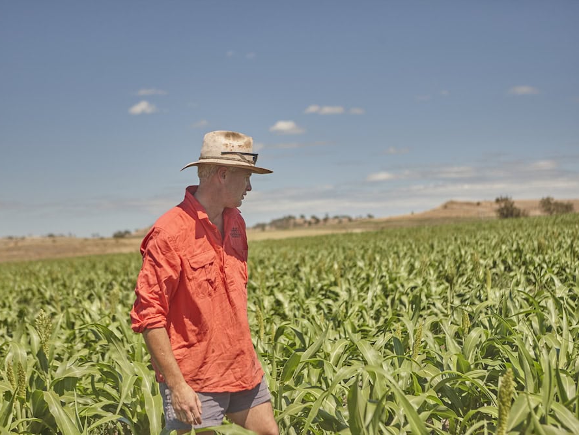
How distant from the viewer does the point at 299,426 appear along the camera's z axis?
3.42 m

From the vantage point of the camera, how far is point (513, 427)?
2.53 meters

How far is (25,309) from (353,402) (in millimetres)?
8885

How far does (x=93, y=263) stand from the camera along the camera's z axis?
2162 centimetres

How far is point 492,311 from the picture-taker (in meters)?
5.32

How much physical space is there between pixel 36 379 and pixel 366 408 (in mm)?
2941

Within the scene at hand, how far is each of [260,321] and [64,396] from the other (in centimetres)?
160

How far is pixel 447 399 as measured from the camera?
347cm

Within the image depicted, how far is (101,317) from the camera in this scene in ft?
21.8

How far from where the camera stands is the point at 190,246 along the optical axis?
2.67 metres

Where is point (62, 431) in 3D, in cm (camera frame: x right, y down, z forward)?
(-152, 142, 310)

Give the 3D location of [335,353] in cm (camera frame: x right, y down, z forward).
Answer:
(39, 118, 411)

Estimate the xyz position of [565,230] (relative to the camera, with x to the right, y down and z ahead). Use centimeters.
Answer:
(1016, 48, 1767)

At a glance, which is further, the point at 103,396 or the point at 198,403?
the point at 103,396

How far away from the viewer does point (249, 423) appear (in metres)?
2.93

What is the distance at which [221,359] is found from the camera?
272cm

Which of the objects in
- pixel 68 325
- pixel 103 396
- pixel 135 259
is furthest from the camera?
pixel 135 259

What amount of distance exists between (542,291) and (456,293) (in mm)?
1621

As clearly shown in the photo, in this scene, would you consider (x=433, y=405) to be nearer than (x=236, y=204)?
No

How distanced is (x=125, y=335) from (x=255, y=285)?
11.9 feet

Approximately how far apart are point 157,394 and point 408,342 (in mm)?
2552

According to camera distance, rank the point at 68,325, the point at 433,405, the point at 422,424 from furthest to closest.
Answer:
1. the point at 68,325
2. the point at 433,405
3. the point at 422,424

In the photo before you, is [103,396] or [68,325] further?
[68,325]
